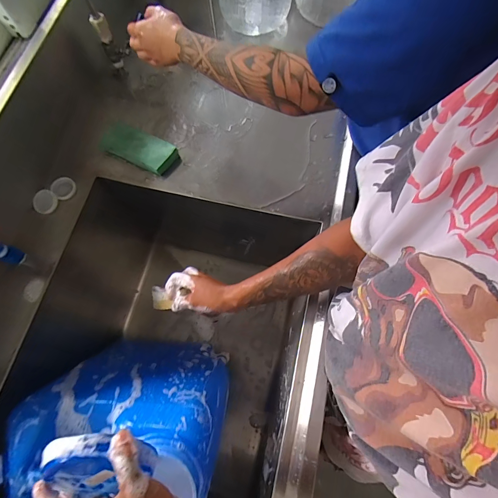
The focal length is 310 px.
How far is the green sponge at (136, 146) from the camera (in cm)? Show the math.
Edges: (104, 133), (174, 164)
Actual size ≈ 15.5 cm
Size in pixels = sqrt((174 - 104)^2 + (164 - 133)^2) = 77 px
Depth = focal length * actual size / size in pixels = 310 * 15.5 / 77 = 62.4 cm
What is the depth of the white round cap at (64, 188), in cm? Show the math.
Edges: (56, 179), (71, 197)
Actual size ≈ 4.8 cm
Size in pixels = sqrt((71 - 56)^2 + (197 - 179)^2) = 23 px
Depth = focal length * actual size / size in pixels = 310 * 4.8 / 23 = 64.7 cm
